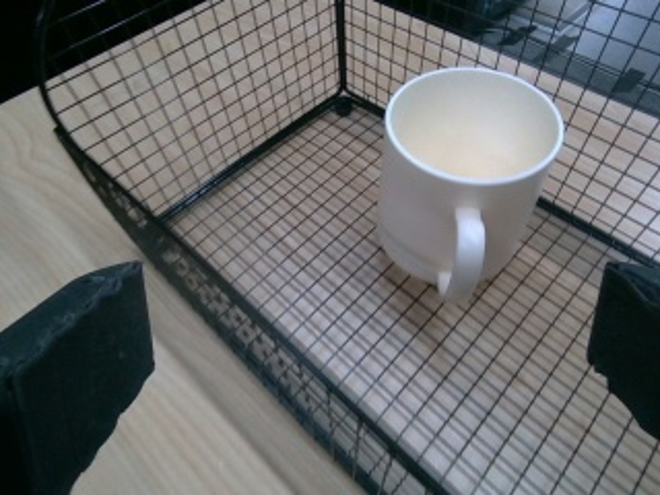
Prompt: Find the distance between the mug at <467, 166> and the point at <595, 242>. Use a full sentence. Not visible? Then just say "can't see it".
Response: The Euclidean distance from the mug at <467, 166> to the point at <595, 242> measures 9.7 centimeters.

Prompt: What's the camera's distance to the point at <267, 188>? Use a full sentence.
Response: By my estimate, the point at <267, 188> is 32.4 centimeters from the camera.

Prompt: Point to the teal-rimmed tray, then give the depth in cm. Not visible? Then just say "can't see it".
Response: can't see it

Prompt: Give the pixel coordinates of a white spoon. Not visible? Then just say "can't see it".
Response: can't see it

